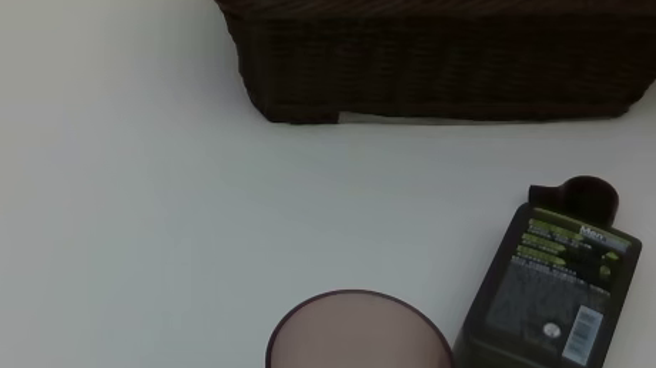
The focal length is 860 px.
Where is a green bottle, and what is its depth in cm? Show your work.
Pixel: (551, 307)
Edge pixels: (490, 268), (619, 316)
Size in pixels = √((619 − 490)² + (316 − 268)²) = 138 px
Real size ≈ 6.1 cm
Distance = focal length × real size / size in pixels = 860 × 6.1 / 138 = 38.0 cm
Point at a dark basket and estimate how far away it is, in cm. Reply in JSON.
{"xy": [445, 66], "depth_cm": 46.6}
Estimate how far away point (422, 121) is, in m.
0.52
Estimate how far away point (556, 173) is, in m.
0.49
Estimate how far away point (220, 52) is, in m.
0.55
